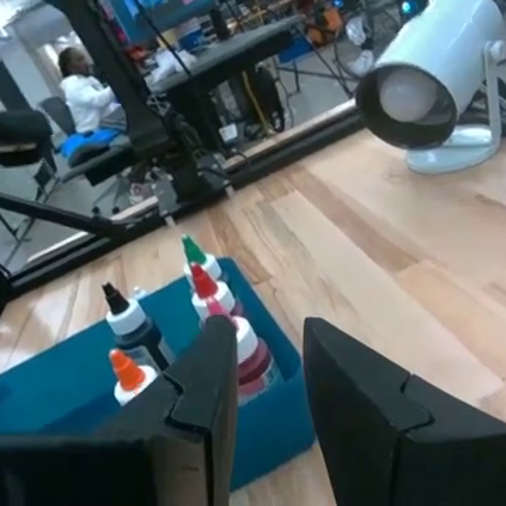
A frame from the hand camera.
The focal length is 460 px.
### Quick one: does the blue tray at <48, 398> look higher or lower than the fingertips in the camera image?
lower

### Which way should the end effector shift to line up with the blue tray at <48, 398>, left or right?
left

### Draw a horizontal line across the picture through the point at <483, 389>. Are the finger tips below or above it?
above

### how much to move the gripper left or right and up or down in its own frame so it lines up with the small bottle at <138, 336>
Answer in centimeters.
left: 7.7 centimeters and down: 12.2 centimeters

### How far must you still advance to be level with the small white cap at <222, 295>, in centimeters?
~17.8 centimeters

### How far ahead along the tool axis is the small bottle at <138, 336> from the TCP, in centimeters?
~20.7 centimeters

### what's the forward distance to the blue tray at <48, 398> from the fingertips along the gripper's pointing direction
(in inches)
~10.2 inches

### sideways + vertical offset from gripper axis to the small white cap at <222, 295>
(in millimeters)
left: 13 millimeters and down: 74 millimeters

